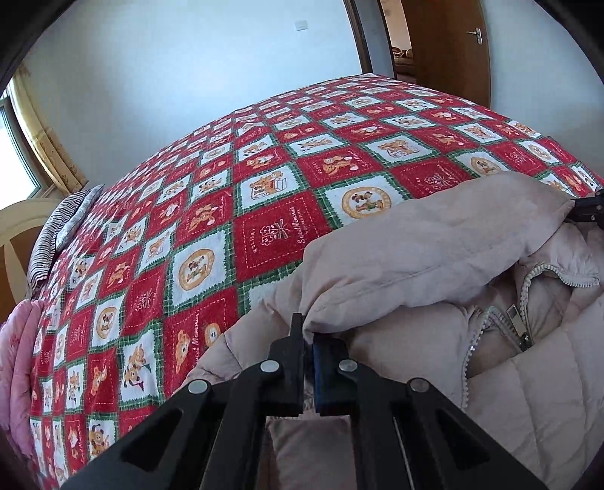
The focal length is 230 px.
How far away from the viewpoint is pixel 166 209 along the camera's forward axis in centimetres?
37.1

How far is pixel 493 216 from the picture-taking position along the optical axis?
0.10 meters

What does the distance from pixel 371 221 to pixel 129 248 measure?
1.343ft

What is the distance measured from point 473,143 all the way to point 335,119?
282 millimetres

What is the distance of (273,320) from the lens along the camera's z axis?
0.14m

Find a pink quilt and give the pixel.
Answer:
(19, 357)

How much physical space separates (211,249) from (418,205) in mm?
207

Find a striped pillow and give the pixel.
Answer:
(60, 234)

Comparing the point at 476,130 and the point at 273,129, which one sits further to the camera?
the point at 273,129

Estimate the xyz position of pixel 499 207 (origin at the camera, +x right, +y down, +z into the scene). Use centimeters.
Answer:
(11.3, -3.1, 9.7)

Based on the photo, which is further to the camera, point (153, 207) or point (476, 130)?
point (153, 207)

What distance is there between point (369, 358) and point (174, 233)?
30.1cm

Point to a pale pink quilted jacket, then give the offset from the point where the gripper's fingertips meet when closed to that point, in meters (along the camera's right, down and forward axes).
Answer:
[433,241], offset (0.062, -0.044, -0.032)

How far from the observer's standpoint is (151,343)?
0.617 ft

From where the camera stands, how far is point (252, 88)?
4.627 feet

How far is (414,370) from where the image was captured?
0.281 feet

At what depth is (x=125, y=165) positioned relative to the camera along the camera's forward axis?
4.619 ft

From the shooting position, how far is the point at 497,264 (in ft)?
0.30

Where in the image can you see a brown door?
(449, 49)

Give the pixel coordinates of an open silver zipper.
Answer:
(502, 320)

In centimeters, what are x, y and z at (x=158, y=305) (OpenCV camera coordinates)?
(-16.0, 5.0, 21.7)

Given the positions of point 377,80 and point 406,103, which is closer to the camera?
point 406,103
